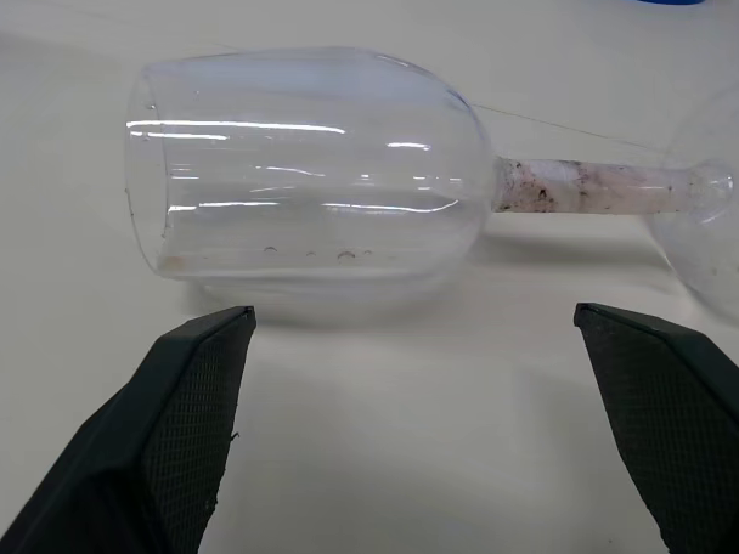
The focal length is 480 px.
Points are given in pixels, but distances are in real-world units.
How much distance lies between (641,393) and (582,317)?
2.4 centimetres

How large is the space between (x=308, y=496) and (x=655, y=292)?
133mm

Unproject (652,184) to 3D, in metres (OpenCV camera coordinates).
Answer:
(0.090, -0.030, 0.152)

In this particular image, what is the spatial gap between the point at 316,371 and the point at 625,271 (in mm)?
114

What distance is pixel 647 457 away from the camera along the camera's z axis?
7.7 cm

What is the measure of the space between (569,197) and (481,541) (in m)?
0.099

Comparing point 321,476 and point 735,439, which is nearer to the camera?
point 735,439

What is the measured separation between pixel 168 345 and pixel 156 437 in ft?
0.056

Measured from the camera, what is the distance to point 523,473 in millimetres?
112

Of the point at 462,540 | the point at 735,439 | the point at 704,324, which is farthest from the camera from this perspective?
the point at 704,324

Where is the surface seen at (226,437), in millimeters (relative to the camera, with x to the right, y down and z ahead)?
(-24, 28, 82)

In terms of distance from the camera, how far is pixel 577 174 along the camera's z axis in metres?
0.146

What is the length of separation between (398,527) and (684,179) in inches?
5.68

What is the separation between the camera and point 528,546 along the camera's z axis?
10.2cm

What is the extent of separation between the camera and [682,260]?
0.173 metres

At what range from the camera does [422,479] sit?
0.112 m

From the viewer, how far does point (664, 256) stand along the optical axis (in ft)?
0.572

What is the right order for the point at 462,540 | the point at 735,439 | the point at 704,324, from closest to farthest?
the point at 735,439 → the point at 462,540 → the point at 704,324

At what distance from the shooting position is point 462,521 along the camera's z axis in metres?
0.109

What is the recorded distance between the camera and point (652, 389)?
0.076 metres

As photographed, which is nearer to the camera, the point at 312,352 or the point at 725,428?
the point at 725,428

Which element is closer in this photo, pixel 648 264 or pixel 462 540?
pixel 462 540

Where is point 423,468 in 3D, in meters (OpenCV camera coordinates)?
(0.013, 0.046, 0.114)
